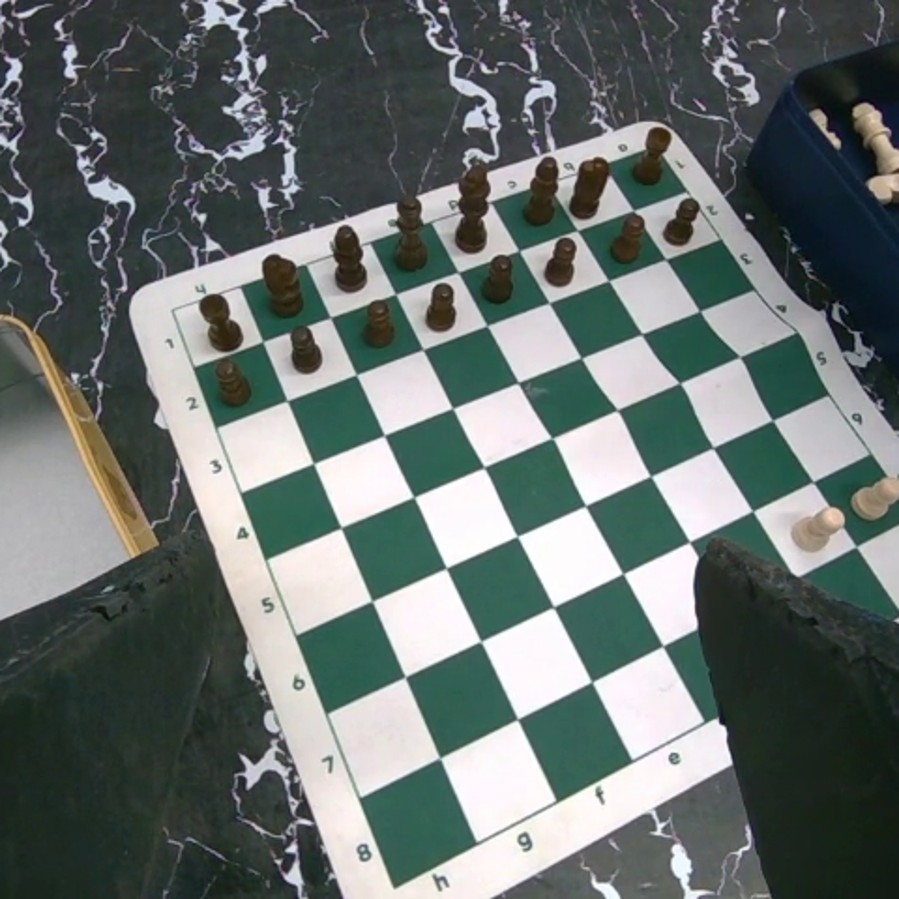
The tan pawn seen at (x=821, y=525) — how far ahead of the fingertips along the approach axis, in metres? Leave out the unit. 0.132
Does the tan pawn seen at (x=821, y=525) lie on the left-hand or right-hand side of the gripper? right
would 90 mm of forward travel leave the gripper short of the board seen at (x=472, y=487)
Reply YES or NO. YES.
